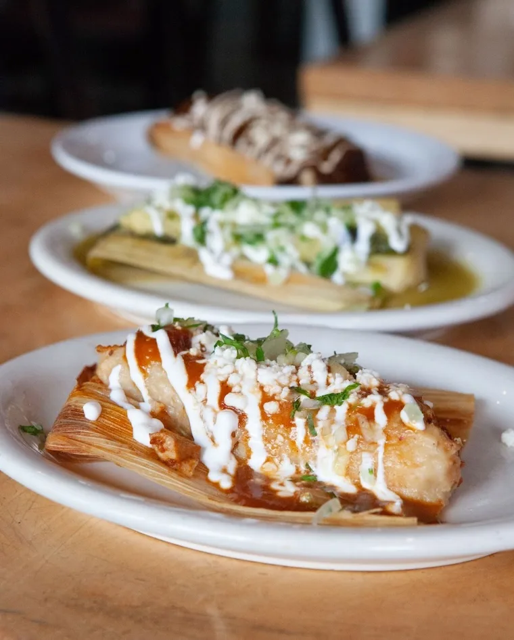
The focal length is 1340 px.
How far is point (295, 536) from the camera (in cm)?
38.3
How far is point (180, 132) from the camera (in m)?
0.923
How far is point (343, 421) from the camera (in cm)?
42.6
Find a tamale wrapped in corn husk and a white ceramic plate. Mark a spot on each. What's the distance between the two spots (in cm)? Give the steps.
Tamale wrapped in corn husk: at (197, 487), depth ≈ 42.3 cm
White ceramic plate: at (149, 168), depth ≈ 90.9 cm
Difference across the image ≈ 16.5 cm
Depth difference = 90.9 - 42.3 = 48.6 cm
Distance = √(difference across the image² + depth difference²) = √(16.5² + 48.6²) = 51.3 cm
